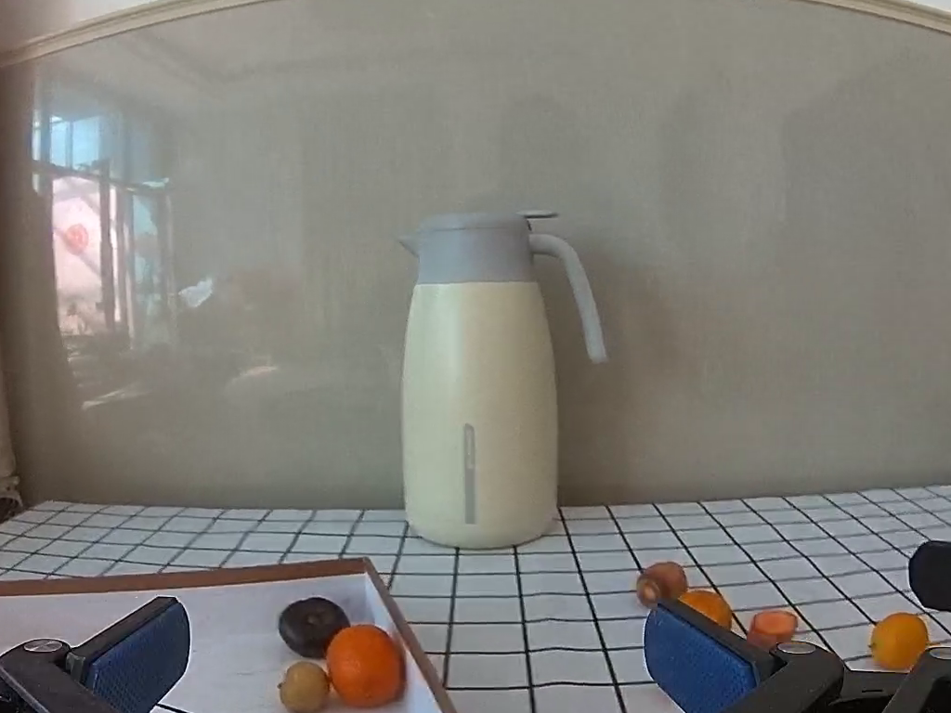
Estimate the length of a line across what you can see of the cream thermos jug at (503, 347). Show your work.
Physical size ≈ 26.7 cm
Opposite edges: (502, 215), (505, 545)
Apparent size = √((505 − 502)² + (545 − 215)²) = 330 px
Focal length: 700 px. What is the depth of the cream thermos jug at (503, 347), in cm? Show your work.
Distance = focal length × physical size ÷ apparent size = 700 × 26.7 ÷ 330 = 56.6 cm
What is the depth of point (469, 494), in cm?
55.3
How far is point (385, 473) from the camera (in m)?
0.710
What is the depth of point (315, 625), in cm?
39.2
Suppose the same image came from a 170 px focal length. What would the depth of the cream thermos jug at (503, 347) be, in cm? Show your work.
Distance = focal length × physical size ÷ apparent size = 170 × 26.7 ÷ 330 = 13.8 cm
